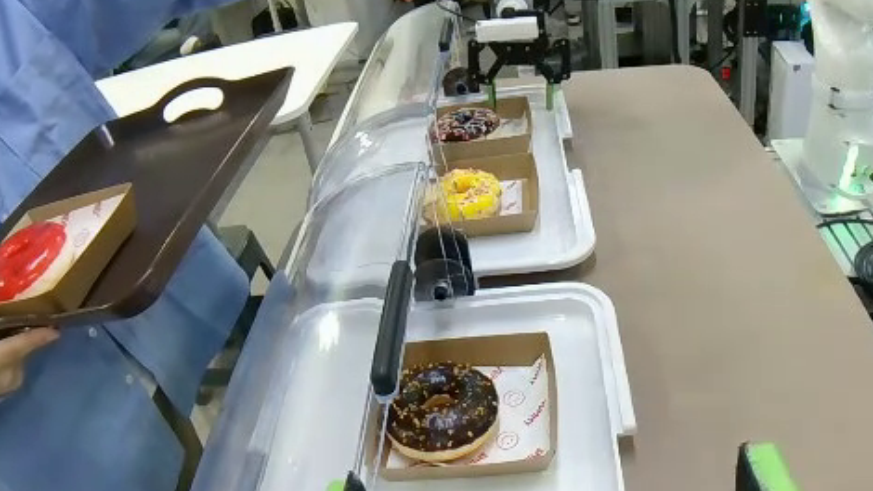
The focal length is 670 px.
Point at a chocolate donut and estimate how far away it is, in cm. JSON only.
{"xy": [444, 404], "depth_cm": 51.9}
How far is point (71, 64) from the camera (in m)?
0.550
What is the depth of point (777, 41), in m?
2.387
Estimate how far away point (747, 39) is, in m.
2.426
